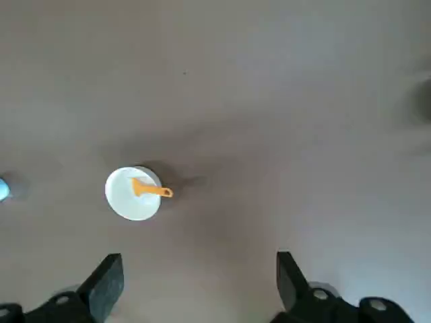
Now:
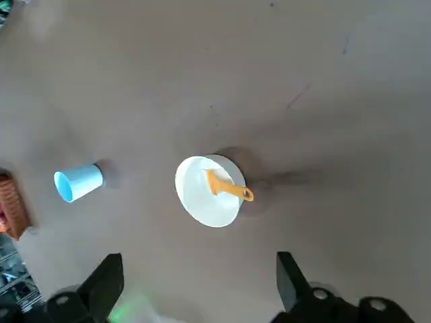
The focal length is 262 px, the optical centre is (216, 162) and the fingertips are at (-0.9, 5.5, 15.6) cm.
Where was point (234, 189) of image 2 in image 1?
[157, 189]
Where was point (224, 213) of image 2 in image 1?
[146, 210]
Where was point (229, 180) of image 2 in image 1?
[152, 184]
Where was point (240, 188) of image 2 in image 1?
[162, 189]
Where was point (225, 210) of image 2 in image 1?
[147, 208]
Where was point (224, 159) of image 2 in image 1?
[145, 168]
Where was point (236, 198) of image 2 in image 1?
[156, 197]
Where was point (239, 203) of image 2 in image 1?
[160, 200]
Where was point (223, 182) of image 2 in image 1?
[145, 186]
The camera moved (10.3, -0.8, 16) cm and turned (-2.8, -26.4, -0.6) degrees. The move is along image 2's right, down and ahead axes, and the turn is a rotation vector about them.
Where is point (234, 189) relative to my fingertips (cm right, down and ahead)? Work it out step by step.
Same point in image 1: (157, 189)
Lens distortion: small
With the camera's turn undone = (157, 189) rotated by (2.8, 26.4, 0.6) degrees = (280, 176)
Shift in x = 280 - 234 = 46 px
Pixels from centre = 280 - 216 = 64 px
Depth = (focal length * move right - pixels from centre * move ahead) / shift = (262 * 10.3 - 64 * 16) / 46 = (2698.6 - 1024) / 46 = 1674.6 / 46 = 36.4 cm
Right of the camera = (x - centre x) * depth / focal length = (234 - 216) * 36.4 / 262 = 2.5 cm
Down from the camera = (y - centre y) * depth / focal length = (189 - 162) * 36.4 / 262 = 3.8 cm
From the fingertips = (right, down, depth) - fingertips = (2.5, 3.8, 36.4) - (-0.9, 5.5, 15.6) = (3.4, -1.7, 20.8) cm
Is that point where the fingertips would close? no
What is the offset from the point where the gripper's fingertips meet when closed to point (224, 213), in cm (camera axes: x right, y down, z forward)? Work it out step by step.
Same point in image 1: (146, 210)
Lens distortion: small
With the camera's turn undone = (146, 210) rotated by (2.8, 26.4, 0.6) degrees = (269, 196)
Shift in x = 269 - 224 = 45 px
Pixels from centre = 269 - 216 = 53 px
Depth = (focal length * move right - pixels from centre * move ahead) / shift = (262 * 10.3 - 53 * 16) / 45 = (2698.6 - 848) / 45 = 1850.6 / 45 = 41.1 cm
Right of the camera = (x - centre x) * depth / focal length = (224 - 216) * 41.1 / 262 = 1.3 cm
Down from the camera = (y - centre y) * depth / focal length = (213 - 162) * 41.1 / 262 = 8.0 cm
From the fingertips = (right, down, depth) - fingertips = (1.3, 8.0, 41.1) - (-0.9, 5.5, 15.6) = (2.2, 2.5, 25.5) cm
Is that point where the fingertips would close? no
